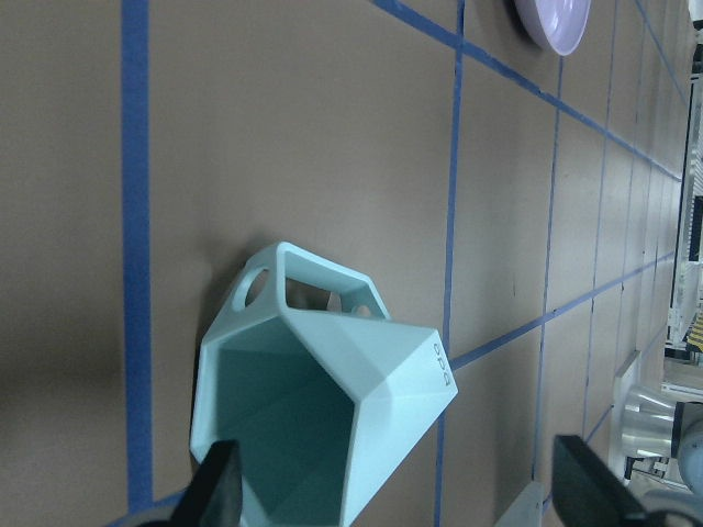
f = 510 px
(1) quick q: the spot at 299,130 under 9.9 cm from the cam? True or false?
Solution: False
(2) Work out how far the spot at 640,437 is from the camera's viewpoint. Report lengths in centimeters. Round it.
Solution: ~100 cm
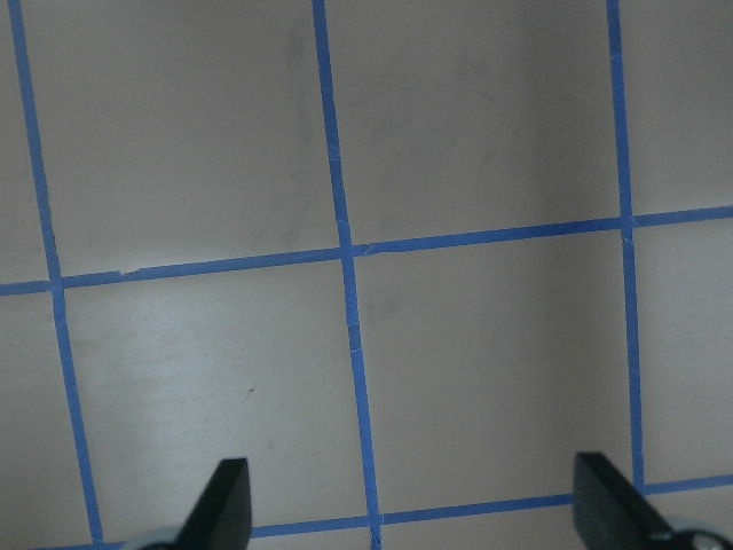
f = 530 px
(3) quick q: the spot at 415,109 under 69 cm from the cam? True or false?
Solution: True
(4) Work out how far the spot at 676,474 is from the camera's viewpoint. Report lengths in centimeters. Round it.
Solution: ~47 cm
